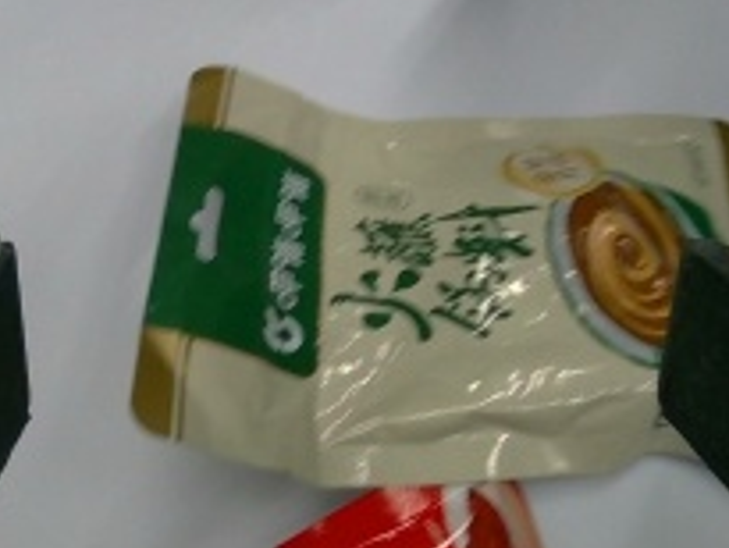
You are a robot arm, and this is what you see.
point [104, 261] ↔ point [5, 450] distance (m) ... 0.158
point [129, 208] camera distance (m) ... 0.249
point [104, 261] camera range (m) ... 0.240
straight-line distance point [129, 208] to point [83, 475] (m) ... 0.088
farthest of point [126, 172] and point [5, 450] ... point [126, 172]
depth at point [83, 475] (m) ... 0.209
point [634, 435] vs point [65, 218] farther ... point [65, 218]
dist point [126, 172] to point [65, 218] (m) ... 0.026
